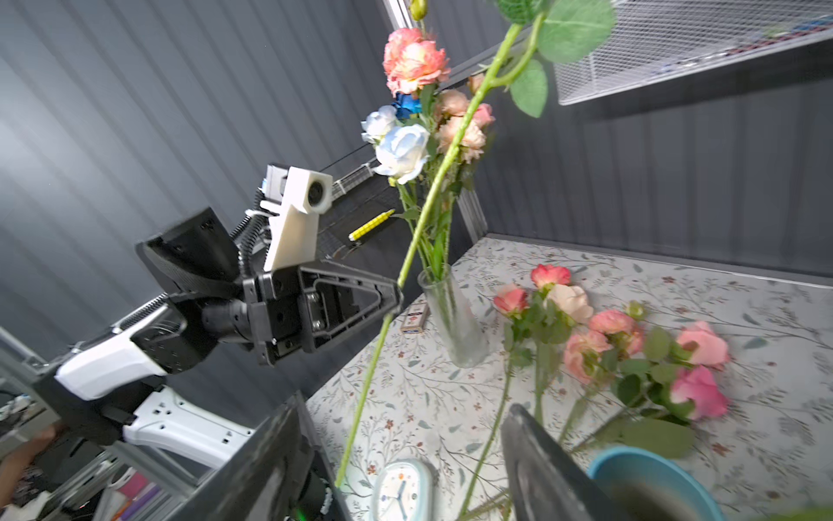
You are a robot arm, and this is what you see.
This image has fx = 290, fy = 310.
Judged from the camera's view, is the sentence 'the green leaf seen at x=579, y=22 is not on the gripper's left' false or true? True.
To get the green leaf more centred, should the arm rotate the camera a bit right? Yes.
